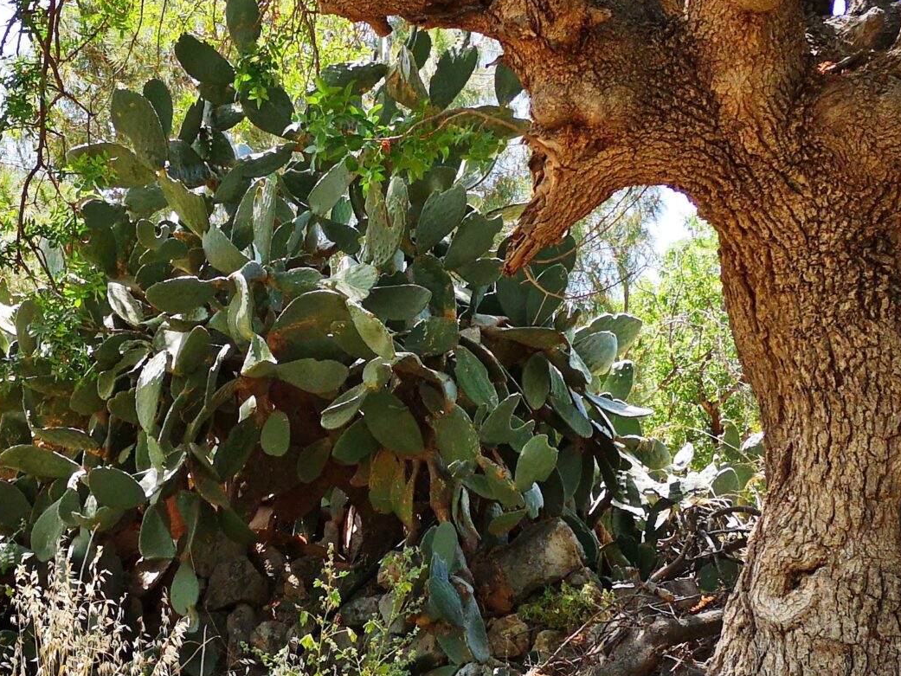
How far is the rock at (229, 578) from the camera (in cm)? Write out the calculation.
Opposite edges: (224, 537), (224, 609)
Actual size ≈ 23.7 cm
Size in the image = 609 - 537 = 72 px
Focal length ≈ 1430 px
Distance = focal length × actual size / size in the image = 1430 × 23.7 / 72 = 470.7 cm
